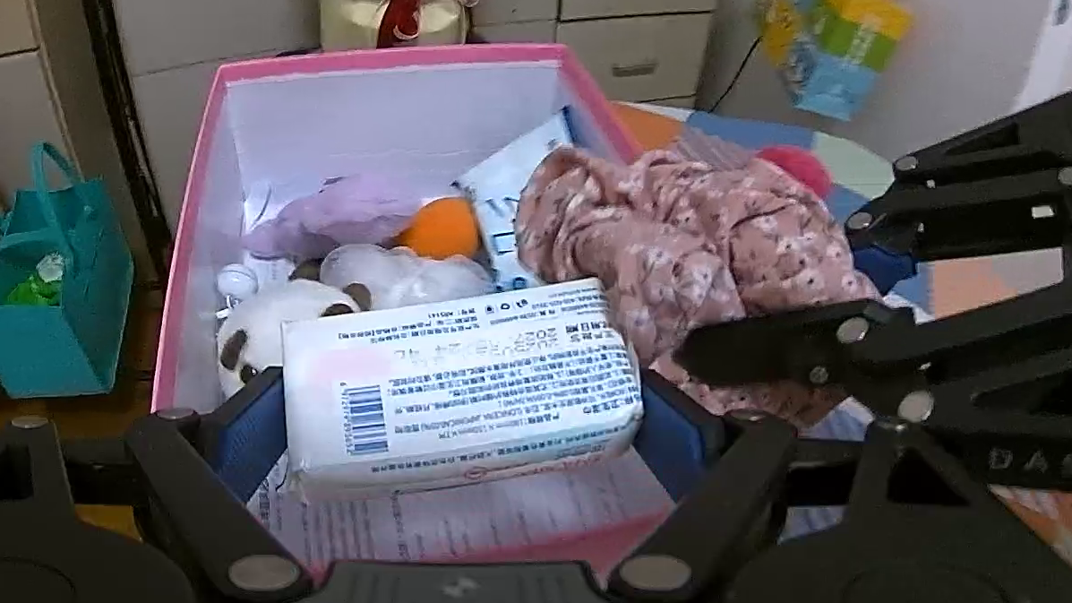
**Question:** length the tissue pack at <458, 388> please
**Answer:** About 7.3 centimeters

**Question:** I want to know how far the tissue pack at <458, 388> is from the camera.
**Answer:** About 13.1 centimeters

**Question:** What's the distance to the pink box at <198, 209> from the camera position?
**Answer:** About 27.6 centimeters

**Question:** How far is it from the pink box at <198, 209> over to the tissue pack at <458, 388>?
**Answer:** About 18.7 centimeters

